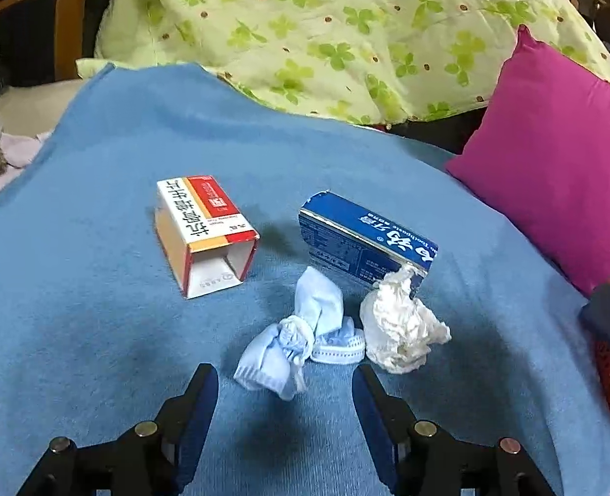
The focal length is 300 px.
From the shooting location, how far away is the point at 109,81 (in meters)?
0.399

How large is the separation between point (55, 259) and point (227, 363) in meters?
0.166

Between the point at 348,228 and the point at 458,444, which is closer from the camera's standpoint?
the point at 458,444

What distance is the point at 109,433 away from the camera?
0.107 m

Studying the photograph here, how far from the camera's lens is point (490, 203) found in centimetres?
46.1

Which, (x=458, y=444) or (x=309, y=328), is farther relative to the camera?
(x=309, y=328)

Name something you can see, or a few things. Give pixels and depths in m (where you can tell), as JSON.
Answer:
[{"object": "blue blanket", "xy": [36, 349], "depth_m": 0.124}, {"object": "crumpled white tissue", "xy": [400, 330], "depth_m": 0.151}, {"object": "green clover-print quilt", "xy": [333, 28]}, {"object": "magenta pillow", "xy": [575, 186]}, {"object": "red-and-white carton", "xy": [204, 233], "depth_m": 0.180}, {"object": "blue toothpaste box", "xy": [365, 241], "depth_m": 0.181}]

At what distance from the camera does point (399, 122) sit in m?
0.780

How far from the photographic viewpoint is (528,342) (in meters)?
0.224

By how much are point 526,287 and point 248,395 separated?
1.121 ft

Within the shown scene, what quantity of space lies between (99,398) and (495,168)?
0.582 metres

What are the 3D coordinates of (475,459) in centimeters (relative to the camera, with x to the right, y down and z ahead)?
(4.9, 5.5, 5.9)

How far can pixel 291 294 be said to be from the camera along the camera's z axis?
0.212 meters

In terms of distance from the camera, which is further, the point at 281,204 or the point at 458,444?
the point at 281,204

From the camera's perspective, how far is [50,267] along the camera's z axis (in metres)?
0.174

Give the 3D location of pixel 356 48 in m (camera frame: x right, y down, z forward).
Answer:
(0.155, -0.577, 0.726)

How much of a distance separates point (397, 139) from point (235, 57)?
0.423 metres

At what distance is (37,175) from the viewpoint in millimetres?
267
